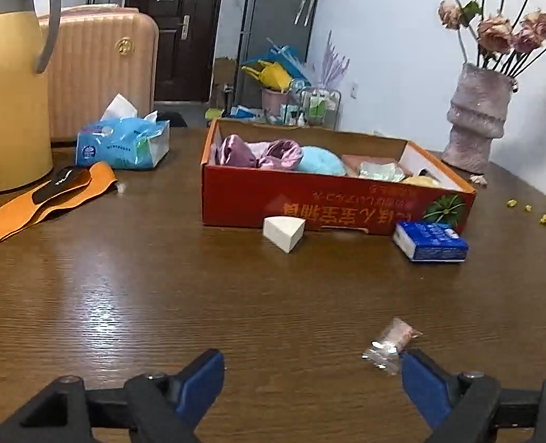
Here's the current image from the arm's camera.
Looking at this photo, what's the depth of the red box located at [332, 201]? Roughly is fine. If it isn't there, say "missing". 42 cm
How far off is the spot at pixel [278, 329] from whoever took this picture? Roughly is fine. 29 cm
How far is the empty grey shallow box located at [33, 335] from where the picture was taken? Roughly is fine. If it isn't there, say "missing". missing
